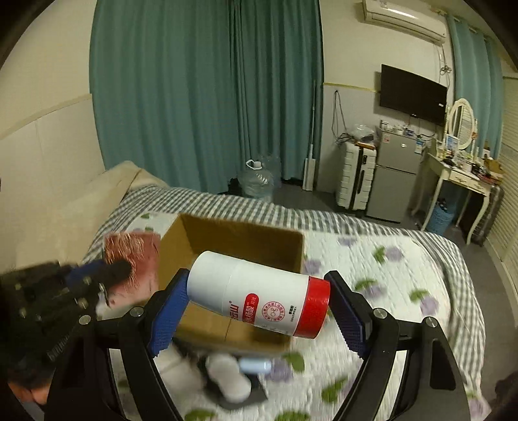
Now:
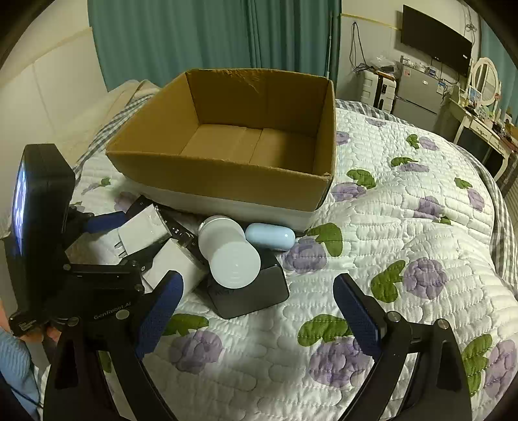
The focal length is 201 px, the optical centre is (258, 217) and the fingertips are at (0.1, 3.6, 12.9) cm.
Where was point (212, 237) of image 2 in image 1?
[218, 374]
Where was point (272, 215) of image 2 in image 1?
[255, 352]
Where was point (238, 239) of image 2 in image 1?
[236, 380]
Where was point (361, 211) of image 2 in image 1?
[320, 343]
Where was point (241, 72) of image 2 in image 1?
[227, 223]
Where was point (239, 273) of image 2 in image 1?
[238, 396]
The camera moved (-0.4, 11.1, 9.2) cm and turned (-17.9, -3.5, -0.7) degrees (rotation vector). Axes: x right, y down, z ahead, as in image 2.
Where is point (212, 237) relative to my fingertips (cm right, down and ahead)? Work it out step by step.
In image 1: (218, 374)
Lens distortion: too large to triangulate
Estimated depth ≈ 14.4 cm
Right of the camera = (x - centre x) × depth / focal length = (212 - 258) × 14.4 / 201 = -3.3 cm
Down from the camera = (y - centre y) × depth / focal length = (237 - 217) × 14.4 / 201 = 1.4 cm
Offset = (right, down, depth) - fingertips = (-3.3, 1.4, 14.4) - (0.1, 3.6, 12.9) = (-3.4, -2.2, 1.5) cm
If I closed now, would that point be between the fingertips? no
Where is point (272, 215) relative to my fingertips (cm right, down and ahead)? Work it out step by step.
In image 1: (255, 352)
Lens distortion: too large to triangulate
Estimated depth ≈ 17.9 cm
Right of the camera = (x - centre x) × depth / focal length = (272 - 258) × 17.9 / 201 = 1.2 cm
Down from the camera = (y - centre y) × depth / focal length = (215 - 217) × 17.9 / 201 = -0.2 cm
Offset = (right, down, depth) - fingertips = (1.2, -0.2, 17.9) - (0.1, 3.6, 12.9) = (1.1, -3.8, 5.0) cm
If I closed now, would that point be between the fingertips? no
